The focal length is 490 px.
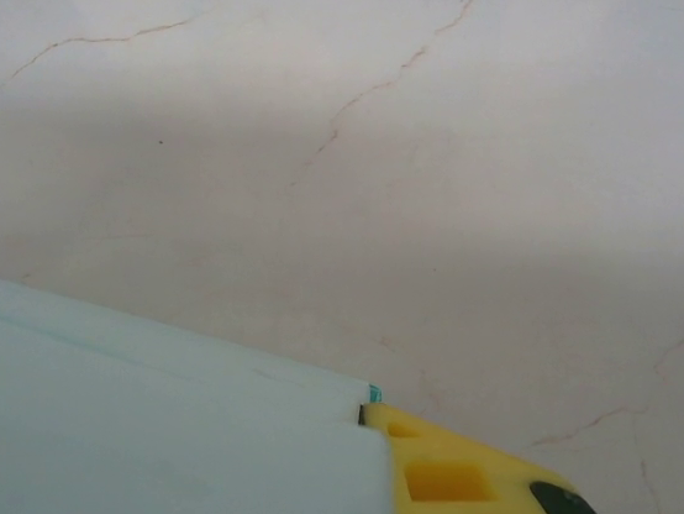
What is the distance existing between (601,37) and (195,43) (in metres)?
0.20

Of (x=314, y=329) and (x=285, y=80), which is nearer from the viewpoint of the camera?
(x=314, y=329)

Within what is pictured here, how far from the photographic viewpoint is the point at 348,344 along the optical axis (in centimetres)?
18.4

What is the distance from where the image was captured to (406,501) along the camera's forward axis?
0.06 meters

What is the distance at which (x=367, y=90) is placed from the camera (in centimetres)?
23.0

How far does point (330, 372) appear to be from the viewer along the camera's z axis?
17.9cm

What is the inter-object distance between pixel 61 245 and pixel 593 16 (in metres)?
0.28

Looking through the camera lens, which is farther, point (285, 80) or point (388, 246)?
point (285, 80)

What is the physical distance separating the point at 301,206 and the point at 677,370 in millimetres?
156

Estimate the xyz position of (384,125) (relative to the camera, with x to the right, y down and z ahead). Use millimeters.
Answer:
(19, -60, 222)

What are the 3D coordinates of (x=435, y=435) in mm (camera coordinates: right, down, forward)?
(15, 29, 79)

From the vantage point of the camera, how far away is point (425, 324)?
186 mm

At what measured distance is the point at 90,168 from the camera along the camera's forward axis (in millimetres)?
219

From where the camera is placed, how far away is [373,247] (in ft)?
0.65

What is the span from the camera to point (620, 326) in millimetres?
183

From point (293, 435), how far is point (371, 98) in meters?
0.18

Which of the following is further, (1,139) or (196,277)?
(1,139)

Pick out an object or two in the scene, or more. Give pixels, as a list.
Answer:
- paper box [132, 454]
